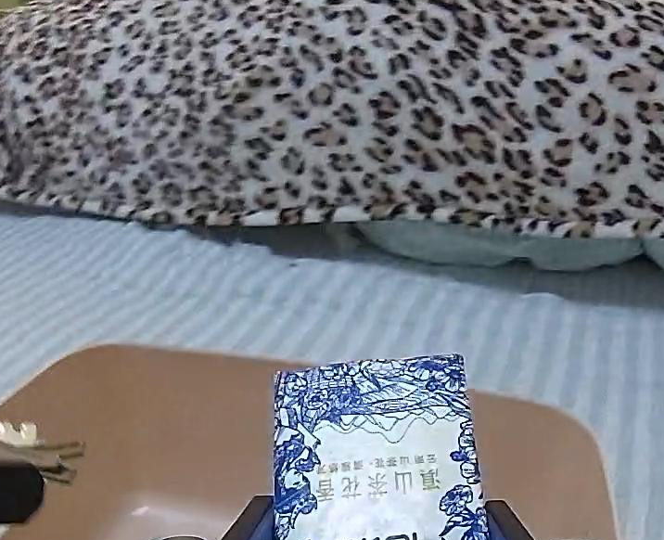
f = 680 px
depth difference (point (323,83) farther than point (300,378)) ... 506 millimeters
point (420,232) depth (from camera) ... 683 millimeters
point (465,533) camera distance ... 116 millimeters
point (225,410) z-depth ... 372 millimeters
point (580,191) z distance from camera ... 595 millimeters
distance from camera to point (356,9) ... 637 millimeters
